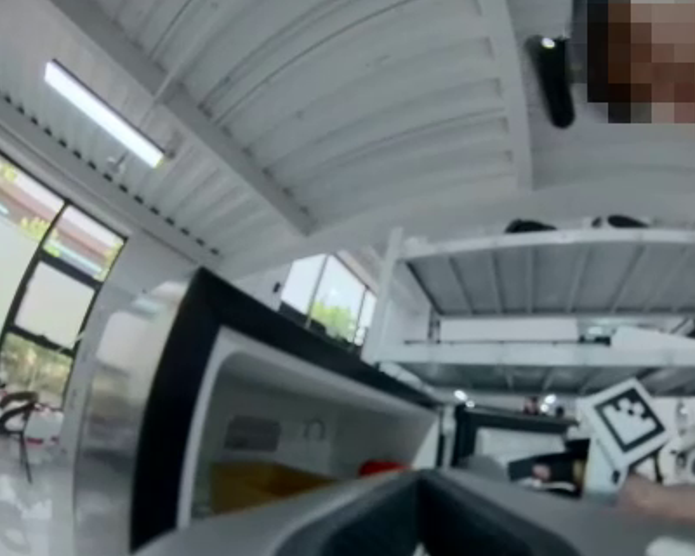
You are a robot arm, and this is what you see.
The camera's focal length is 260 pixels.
- What distance is there between the point at (205,456) and the point at (176,263), in centimetres? Round it. Say it as you would aloud.
- three hundred sixty-four centimetres
- Between the point at (303,198) and the point at (176,306), which is at greater depth?
- the point at (303,198)
- Which object has the greater depth, the point at (485,339) or the point at (176,263)?
- the point at (176,263)
- Which would the camera see as farther away: the point at (256,205) or the point at (205,456)?
- the point at (256,205)
- Depth of the point at (256,414) from the viewer, in centimetres? Round it. Say it as you would aloud.
- thirty-four centimetres
- Based on this photo, what's the distance between the point at (256,414) and the point at (256,205), in centimetres? Round it. Say it as you would aloud.
- two hundred sixty-two centimetres
- How much is the distance from the point at (485,339) to the point at (303,198), in centimetres? Round it. Say it as you would aloud.
- two hundred fifty-seven centimetres
